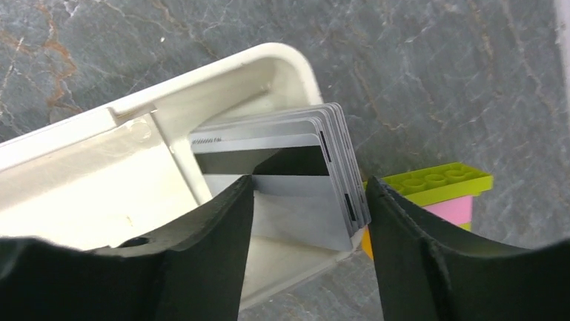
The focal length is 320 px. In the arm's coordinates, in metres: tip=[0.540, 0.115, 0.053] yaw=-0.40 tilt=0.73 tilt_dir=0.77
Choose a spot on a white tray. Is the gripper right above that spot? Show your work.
White tray: at (101, 178)
Going straight down, the gripper lands at: (309, 180)
Gap right in the picture ≈ -0.097 m
Gap up in the picture ≈ -0.003 m
Picture right, in the arm's axes = (cos(yaw), sin(yaw)) = (cos(-0.40), sin(-0.40)) = (0.921, -0.389)
Picture up, in the arm's axes = (-sin(yaw), cos(yaw)) = (0.389, 0.921)
Move = gap right · picture right + gap up · picture up = -0.097 · (0.921, -0.389) + (-0.003) · (0.389, 0.921) = (-0.091, 0.035) m
New position = tip + move = (0.540, 0.115) + (-0.091, 0.035) = (0.449, 0.150) m
Distance to move = √((-0.091)² + 0.035²) = 0.097 m
Lined up (within 0.02 m)? 0.097 ≥ 0.02, so no
